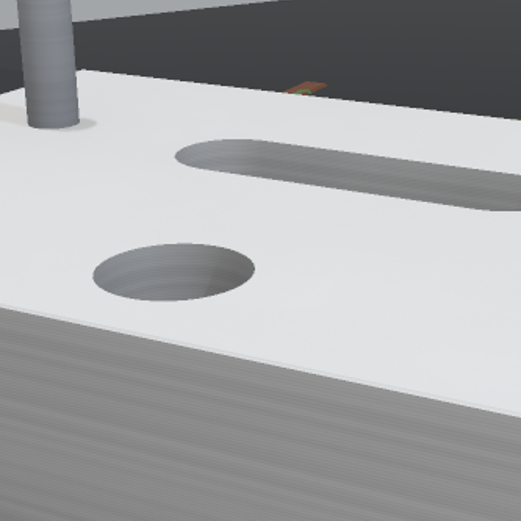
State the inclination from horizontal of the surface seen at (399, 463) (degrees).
90 deg.

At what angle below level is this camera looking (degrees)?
21 deg.

